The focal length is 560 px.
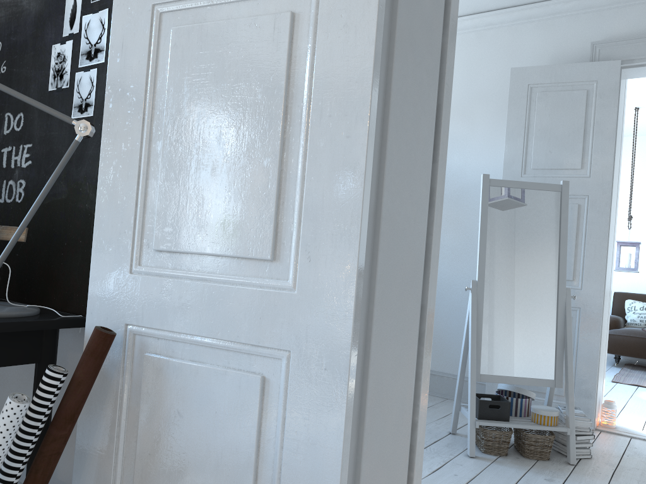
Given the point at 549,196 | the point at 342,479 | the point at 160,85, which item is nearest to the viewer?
the point at 342,479

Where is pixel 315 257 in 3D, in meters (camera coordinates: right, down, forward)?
(-0.01, 0.01, 1.05)

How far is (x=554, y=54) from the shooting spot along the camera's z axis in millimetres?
3832

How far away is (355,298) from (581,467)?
7.96 ft

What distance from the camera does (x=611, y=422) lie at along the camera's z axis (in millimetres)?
3585

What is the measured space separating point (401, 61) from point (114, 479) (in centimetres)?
109

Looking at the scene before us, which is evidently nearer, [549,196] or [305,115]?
[305,115]

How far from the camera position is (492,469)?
8.88 ft

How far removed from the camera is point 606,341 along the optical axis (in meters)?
3.78

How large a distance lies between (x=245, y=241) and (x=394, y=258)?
30cm

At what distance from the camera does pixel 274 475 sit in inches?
42.2

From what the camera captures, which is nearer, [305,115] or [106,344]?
[305,115]

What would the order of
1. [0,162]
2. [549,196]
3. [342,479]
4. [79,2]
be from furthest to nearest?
1. [549,196]
2. [0,162]
3. [79,2]
4. [342,479]

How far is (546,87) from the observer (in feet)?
12.2

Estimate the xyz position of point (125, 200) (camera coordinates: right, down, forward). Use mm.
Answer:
(-444, -116, 1261)

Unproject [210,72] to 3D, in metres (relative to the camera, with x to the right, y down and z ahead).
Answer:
(-0.24, -0.38, 1.18)

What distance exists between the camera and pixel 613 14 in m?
3.64

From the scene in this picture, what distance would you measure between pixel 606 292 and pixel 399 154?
304cm

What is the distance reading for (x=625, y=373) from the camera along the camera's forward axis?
5768 millimetres

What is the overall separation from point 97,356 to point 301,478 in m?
0.50

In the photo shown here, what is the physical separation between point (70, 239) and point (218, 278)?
649 mm

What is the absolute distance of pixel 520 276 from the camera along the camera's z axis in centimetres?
307
